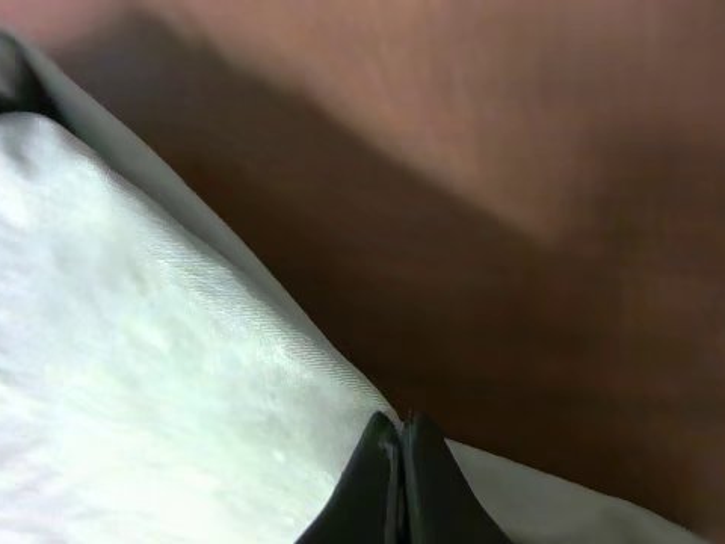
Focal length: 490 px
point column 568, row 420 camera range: 13.9 centimetres
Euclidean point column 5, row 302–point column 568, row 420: 21.1 centimetres
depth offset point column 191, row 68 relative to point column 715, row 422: 5.1 centimetres
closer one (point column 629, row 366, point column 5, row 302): point column 629, row 366
